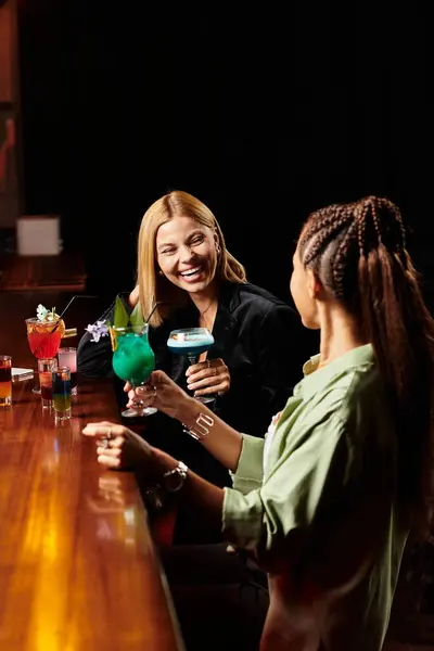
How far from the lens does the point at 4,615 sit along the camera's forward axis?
4.50ft

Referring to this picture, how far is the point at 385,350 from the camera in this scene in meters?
1.70

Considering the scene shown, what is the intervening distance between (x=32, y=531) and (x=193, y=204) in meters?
1.83

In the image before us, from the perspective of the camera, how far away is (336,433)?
1645 mm

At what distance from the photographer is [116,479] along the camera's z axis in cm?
205

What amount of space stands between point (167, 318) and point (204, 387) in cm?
37

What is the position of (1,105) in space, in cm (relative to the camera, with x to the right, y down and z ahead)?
(-144, -147, 642)

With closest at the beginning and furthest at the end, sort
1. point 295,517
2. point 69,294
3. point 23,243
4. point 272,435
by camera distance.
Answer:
point 295,517, point 272,435, point 69,294, point 23,243

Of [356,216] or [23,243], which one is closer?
[356,216]

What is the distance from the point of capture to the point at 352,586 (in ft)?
5.63

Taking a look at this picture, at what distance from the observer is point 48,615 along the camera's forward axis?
137 cm

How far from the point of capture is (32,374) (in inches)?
127

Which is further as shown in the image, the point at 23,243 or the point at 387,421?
the point at 23,243

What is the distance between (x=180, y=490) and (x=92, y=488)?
28 cm

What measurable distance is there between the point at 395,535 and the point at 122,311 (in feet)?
3.63

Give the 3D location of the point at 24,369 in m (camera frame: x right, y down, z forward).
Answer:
(-0.66, 0.15, 3.30)

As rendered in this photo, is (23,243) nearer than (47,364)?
No

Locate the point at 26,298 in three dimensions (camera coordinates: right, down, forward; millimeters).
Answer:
(-939, -131, 4730)

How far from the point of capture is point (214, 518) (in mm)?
1745

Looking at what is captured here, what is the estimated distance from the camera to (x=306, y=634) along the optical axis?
1753 millimetres

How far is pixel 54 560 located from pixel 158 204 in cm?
196

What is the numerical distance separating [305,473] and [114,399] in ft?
4.45

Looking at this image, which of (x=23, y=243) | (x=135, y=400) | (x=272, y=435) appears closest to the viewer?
(x=272, y=435)
